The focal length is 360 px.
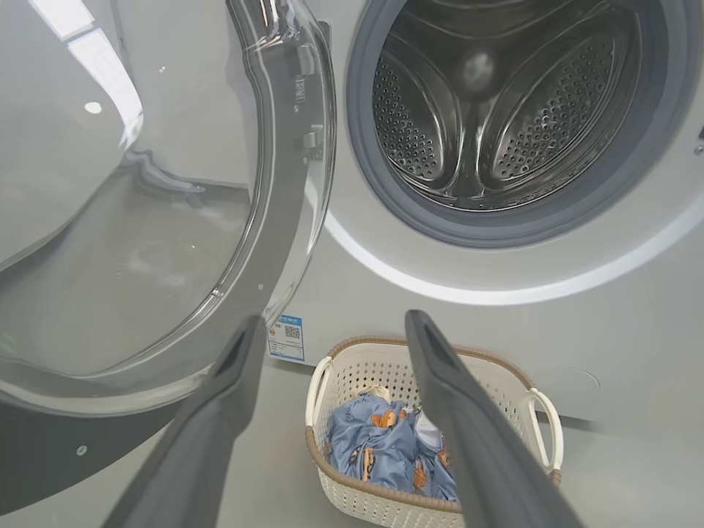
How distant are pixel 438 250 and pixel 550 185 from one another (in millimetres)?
146

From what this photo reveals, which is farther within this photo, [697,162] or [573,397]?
[573,397]

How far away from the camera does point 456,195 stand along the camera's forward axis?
0.459 meters

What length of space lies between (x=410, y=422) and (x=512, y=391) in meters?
0.148

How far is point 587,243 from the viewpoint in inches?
17.46

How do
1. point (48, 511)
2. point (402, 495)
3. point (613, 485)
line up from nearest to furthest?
point (402, 495) < point (48, 511) < point (613, 485)

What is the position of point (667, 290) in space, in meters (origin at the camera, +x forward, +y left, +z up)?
(0.432, -0.370, -0.031)

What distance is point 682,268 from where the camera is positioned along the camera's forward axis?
0.415 metres

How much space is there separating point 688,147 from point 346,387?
49.6 centimetres

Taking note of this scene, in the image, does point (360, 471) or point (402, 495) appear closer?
point (402, 495)

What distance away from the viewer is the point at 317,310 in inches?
21.76

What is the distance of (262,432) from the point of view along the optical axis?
54.3 centimetres

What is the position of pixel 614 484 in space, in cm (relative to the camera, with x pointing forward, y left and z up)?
(52.0, -38.5, -32.3)

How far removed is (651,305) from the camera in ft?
1.460

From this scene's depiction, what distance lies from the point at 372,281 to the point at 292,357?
229 millimetres

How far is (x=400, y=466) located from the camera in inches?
17.51

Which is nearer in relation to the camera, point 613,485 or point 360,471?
point 360,471

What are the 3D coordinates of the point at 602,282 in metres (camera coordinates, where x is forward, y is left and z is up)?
(0.446, -0.301, -0.023)

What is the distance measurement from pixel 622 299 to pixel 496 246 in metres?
0.163

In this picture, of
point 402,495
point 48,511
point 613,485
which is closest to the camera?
point 402,495

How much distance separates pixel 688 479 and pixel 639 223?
1.415 feet

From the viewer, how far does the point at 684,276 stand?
419 millimetres

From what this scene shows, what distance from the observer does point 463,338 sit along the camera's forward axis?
1.715ft
